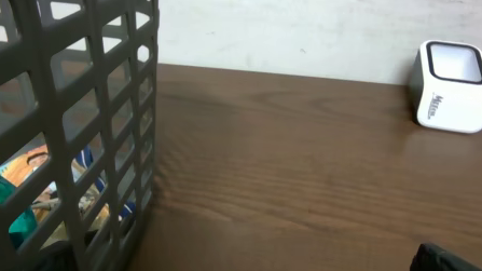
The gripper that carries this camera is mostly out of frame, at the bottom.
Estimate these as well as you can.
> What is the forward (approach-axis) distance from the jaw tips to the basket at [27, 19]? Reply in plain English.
About 3.6 cm along the axis.
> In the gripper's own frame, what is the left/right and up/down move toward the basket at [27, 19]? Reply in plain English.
It's 6.2 cm left and 5.9 cm up in the gripper's frame.
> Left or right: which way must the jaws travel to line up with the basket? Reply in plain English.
I'm going with left.
